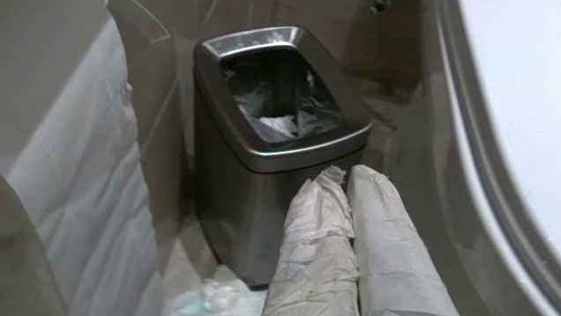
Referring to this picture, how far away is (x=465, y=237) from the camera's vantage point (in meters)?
0.494

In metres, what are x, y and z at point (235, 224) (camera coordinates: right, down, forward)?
(-0.062, 0.095, 0.797)

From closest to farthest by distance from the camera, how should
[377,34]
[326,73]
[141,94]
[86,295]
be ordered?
[86,295], [141,94], [326,73], [377,34]

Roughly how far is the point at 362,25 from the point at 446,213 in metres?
0.698

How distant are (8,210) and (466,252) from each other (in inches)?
15.19

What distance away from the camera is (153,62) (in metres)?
0.643

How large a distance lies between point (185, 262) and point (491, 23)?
579mm

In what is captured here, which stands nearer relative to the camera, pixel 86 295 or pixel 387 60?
pixel 86 295

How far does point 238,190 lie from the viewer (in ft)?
2.442

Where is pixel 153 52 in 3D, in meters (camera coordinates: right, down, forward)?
(-0.137, -0.112, 0.637)

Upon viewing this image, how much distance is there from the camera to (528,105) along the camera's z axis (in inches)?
19.27

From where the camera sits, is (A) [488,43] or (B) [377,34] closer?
(A) [488,43]

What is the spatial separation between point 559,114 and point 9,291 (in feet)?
1.508

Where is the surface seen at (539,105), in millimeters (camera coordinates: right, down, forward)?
(221, -44, 489)

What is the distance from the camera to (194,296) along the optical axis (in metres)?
0.844

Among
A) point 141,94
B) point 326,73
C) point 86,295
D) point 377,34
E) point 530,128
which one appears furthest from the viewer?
point 377,34

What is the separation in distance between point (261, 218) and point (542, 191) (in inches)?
15.53

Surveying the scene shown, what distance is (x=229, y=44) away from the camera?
0.804 m

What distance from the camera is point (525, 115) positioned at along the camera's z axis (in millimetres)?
482

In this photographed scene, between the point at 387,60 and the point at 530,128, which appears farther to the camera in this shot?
the point at 387,60

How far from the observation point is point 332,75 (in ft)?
2.572

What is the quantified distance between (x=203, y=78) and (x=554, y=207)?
468 millimetres

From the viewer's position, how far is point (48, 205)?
0.768 ft
